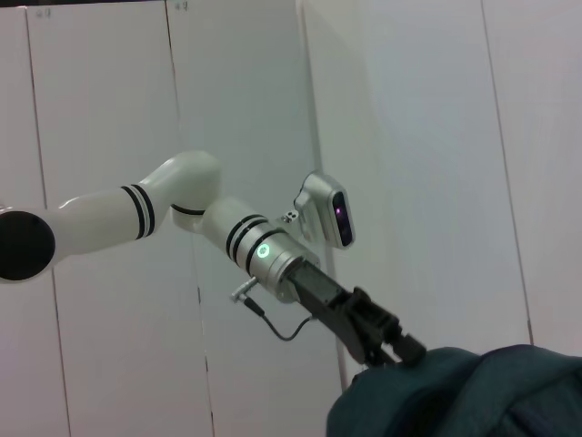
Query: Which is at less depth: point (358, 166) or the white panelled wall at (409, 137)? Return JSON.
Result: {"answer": "white panelled wall at (409, 137)"}
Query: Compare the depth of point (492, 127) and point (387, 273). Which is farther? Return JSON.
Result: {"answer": "point (387, 273)"}
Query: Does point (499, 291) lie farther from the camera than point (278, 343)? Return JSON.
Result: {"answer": false}
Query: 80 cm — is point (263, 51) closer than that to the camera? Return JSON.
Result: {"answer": false}
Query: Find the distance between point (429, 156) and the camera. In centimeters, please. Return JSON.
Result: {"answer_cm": 96.8}
